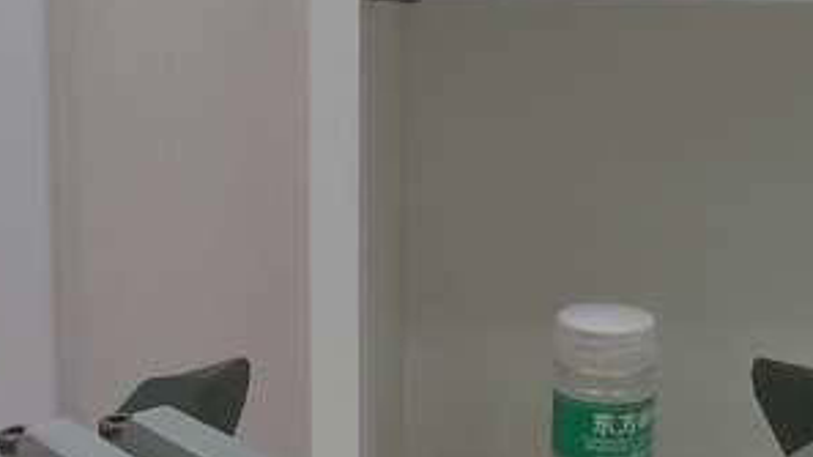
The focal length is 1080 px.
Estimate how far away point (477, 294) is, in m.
0.635
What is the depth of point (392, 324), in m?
0.561
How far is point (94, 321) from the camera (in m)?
0.653
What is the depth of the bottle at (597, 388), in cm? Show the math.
Real span ≈ 4.0 cm
Edge pixels: (554, 388), (655, 388)
Span in the image = 655 - 554 = 101 px
Distance from the camera = focal length * real span / span in the image = 1080 * 4.0 / 101 = 42.8 cm
